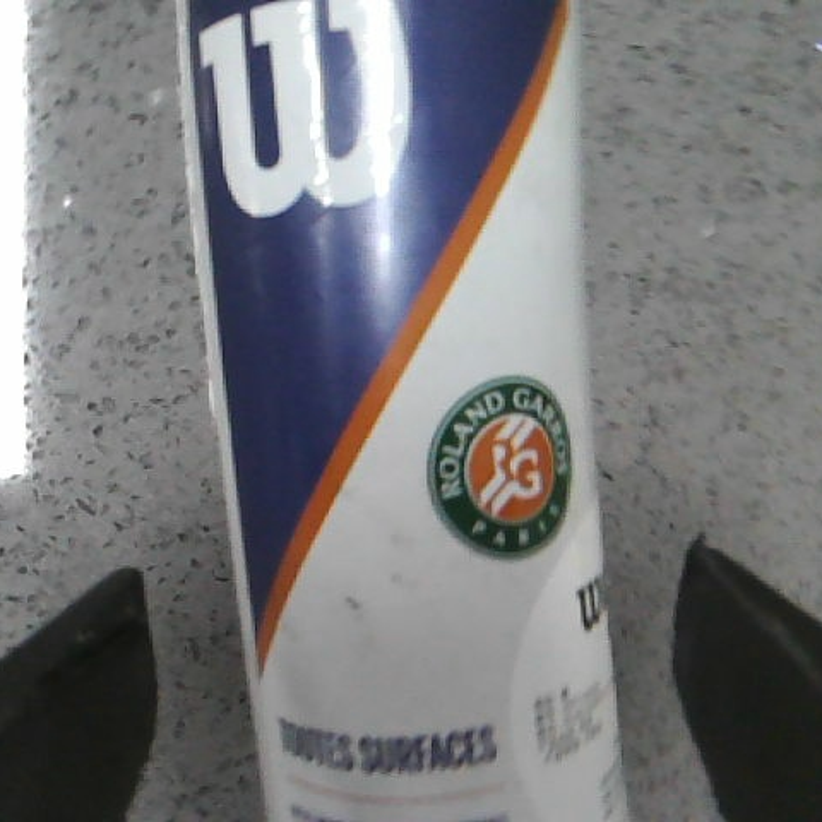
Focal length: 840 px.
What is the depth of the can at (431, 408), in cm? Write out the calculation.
Real span: about 4.3 cm
Opposite edges: (218, 422), (587, 399)
Span in the image = sqrt((587 - 218)^2 + (422 - 399)^2) = 370 px
Depth = focal length * real span / span in the image = 840 * 4.3 / 370 = 9.8 cm
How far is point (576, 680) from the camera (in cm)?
9.8
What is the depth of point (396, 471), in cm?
8.9
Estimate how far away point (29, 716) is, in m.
0.078
